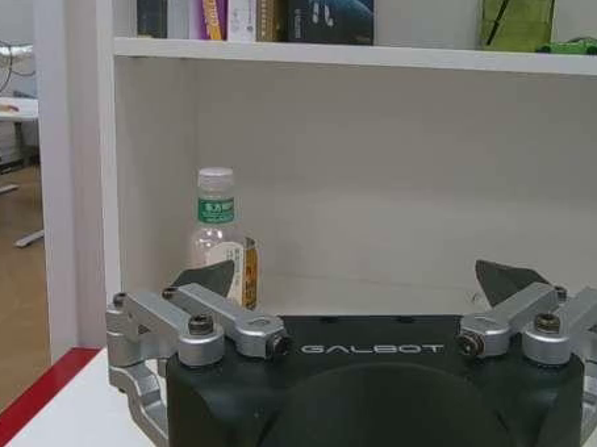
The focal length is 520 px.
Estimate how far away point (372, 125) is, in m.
0.752
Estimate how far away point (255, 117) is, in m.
0.769
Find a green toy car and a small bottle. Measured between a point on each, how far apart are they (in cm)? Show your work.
Green toy car: pixel (583, 45), depth ≈ 55.2 cm
Small bottle: pixel (516, 25), depth ≈ 67.1 cm
Offset across the image ≈ 5.8 cm
Depth offset = 67.1 − 55.2 = 11.9 cm
Straight-line distance = √(offset across the image² + depth offset²) = √(5.8² + 11.9²) = 13.2 cm
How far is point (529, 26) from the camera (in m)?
0.668
